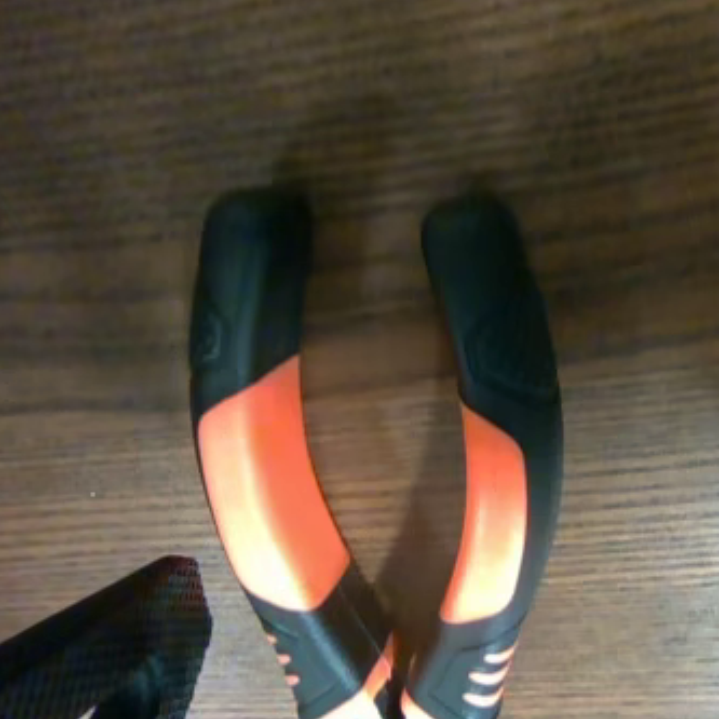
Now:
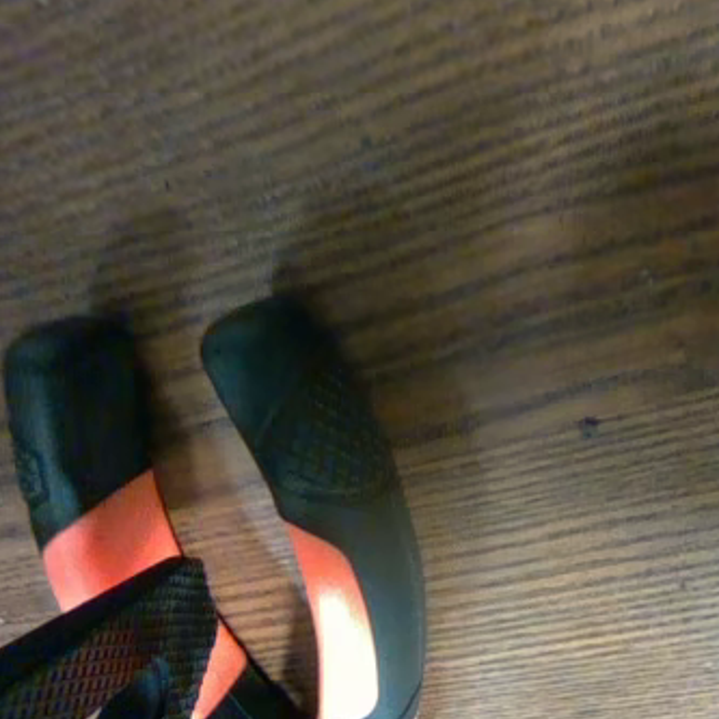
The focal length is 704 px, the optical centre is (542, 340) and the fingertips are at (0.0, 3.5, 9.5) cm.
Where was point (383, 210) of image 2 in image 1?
[600, 127]
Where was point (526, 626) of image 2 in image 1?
[637, 550]
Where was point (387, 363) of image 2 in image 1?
[569, 278]
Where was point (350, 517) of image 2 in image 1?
[532, 417]
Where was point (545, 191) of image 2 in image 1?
out of view
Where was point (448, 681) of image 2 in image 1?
[548, 597]
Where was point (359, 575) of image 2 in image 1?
[528, 473]
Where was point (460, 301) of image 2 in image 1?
[654, 226]
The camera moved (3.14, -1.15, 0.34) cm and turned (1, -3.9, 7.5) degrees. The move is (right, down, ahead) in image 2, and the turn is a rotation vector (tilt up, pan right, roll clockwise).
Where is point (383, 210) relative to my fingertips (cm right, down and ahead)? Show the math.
Same point in image 1: (600, 127)
Lens distortion: small
Without the rotation = (600, 127) rotated by (-1, 3.9, -7.5) degrees = (620, 130)
Parallax in x = 620 - 383 = 237 px
Pixels from centre = 620 - 542 = 78 px
Depth = (focal length · move right - pixels from centre · move ahead) / parallax = (704 · 3.14 - 78 · 0.34) / 237 = (2210.56 - 26.52) / 237 = 2184.04 / 237 = 9.2 cm
Right of the camera = (x - centre x) · depth / focal length = (383 - 542) · 9.2 / 704 = -2.1 cm
Down from the camera = (y - centre y) · depth / focal length = (210 - 340) · 9.2 / 704 = -1.7 cm
Offset = (right, down, depth) - fingertips = (-2.1, -1.7, 9.2) - (0.0, 3.5, 9.5) = (-2.1, -5.2, -0.3) cm
Between the fingers? no
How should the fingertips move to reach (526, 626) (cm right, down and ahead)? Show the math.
Same point in image 1: (637, 550)
Lens distortion: small
Without the rotation = (637, 550) rotated by (-1, 3.9, -7.5) degrees = (715, 549)
Parallax in x = 715 - 526 = 189 px
Pixels from centre = 715 - 542 = 173 px
Depth = (focal length · move right - pixels from centre · move ahead) / parallax = (704 · 3.14 - 173 · 0.34) / 189 = (2210.56 - 58.82) / 189 = 2151.74 / 189 = 11.4 cm
Right of the camera = (x - centre x) · depth / focal length = (526 - 542) · 11.4 / 704 = -0.3 cm
Down from the camera = (y - centre y) · depth / focal length = (626 - 340) · 11.4 / 704 = 4.6 cm
Offset = (right, down, depth) - fingertips = (-0.3, 4.6, 11.4) - (0.0, 3.5, 9.5) = (-0.3, 1.1, 1.9) cm
Between the fingers? no
